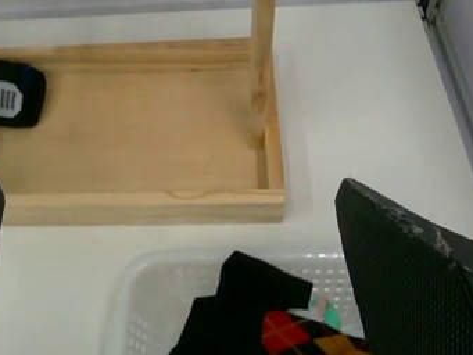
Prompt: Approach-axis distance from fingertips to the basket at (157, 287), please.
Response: 11.9 centimeters

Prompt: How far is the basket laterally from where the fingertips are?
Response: Left by 1.7 centimeters

